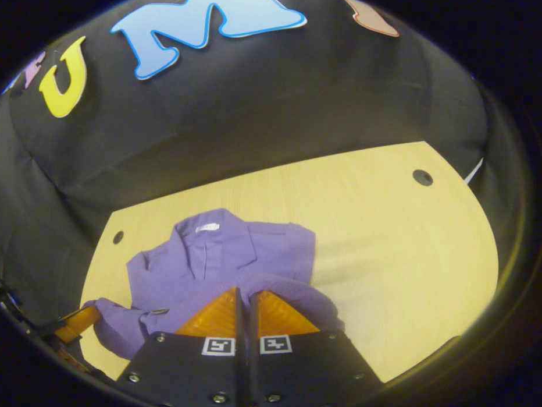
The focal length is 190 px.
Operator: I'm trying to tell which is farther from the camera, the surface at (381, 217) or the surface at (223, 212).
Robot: surface at (223, 212)
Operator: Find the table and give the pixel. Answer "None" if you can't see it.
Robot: (395, 237)
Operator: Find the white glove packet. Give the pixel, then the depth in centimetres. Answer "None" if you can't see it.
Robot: None
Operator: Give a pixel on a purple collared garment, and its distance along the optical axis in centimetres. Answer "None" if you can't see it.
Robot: (221, 250), 31.4 cm
